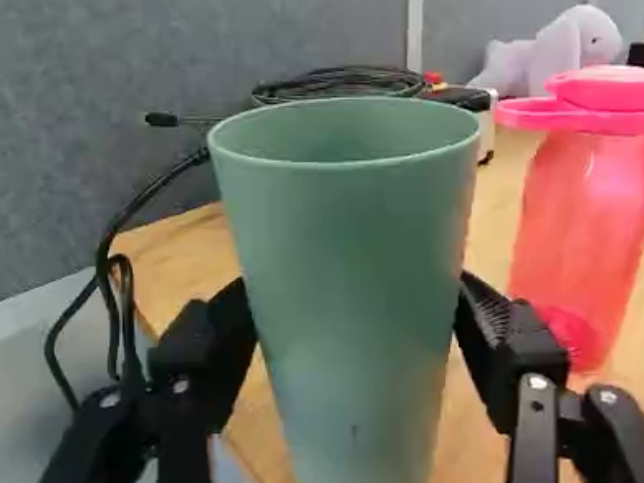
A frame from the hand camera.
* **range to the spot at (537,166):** 20.3 centimeters
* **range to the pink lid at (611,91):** 16.3 centimeters
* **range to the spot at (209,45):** 45.1 centimeters
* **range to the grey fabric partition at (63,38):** 37.2 centimeters
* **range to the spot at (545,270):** 21.2 centimeters
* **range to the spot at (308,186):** 9.4 centimeters
